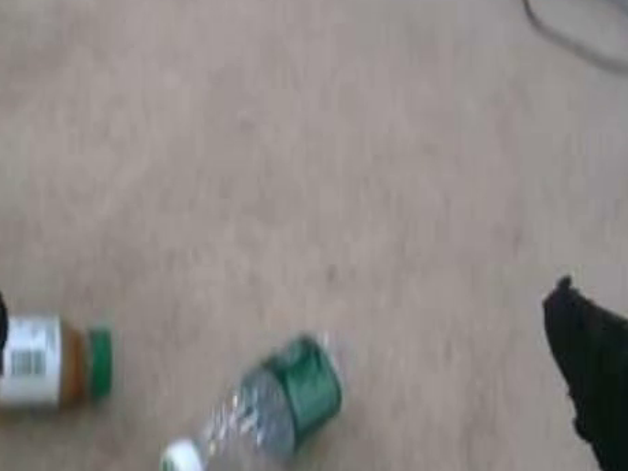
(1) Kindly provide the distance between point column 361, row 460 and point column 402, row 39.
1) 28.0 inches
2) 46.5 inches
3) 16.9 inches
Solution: 1
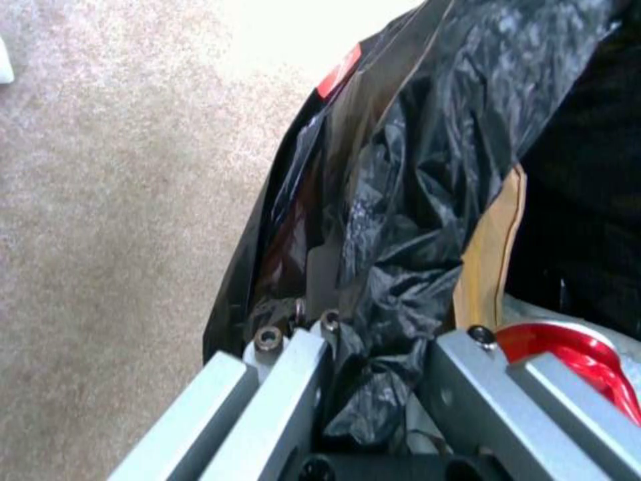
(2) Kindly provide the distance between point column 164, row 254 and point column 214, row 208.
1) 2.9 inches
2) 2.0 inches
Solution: 1
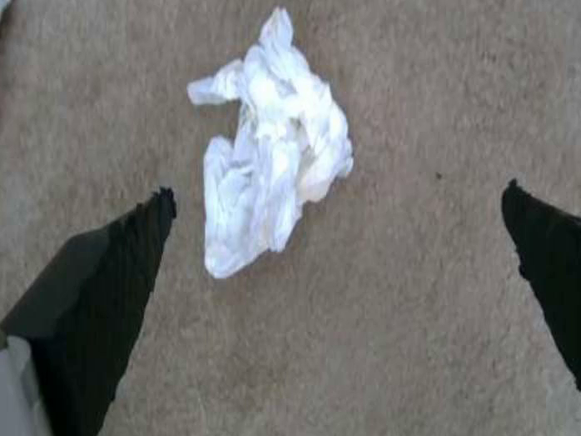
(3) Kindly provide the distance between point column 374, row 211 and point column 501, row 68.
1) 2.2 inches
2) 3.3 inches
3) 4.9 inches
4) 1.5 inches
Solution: 2
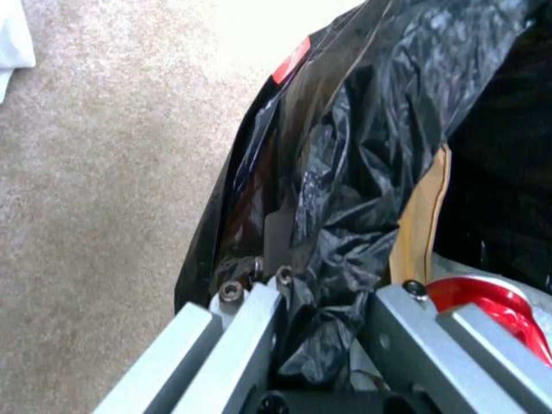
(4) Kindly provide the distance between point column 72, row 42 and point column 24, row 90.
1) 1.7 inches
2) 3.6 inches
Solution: 2
